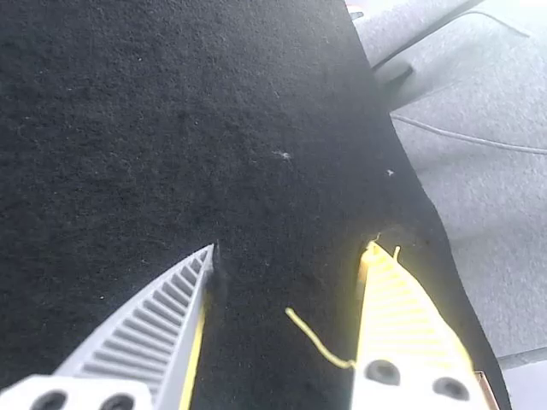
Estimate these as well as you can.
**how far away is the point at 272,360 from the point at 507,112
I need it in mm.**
~427 mm

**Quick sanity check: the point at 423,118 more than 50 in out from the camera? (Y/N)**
N

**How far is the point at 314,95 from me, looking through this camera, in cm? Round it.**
~32 cm

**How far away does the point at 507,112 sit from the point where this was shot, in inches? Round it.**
~18 in

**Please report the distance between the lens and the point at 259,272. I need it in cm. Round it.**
~22 cm

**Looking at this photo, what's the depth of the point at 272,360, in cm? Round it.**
~21 cm

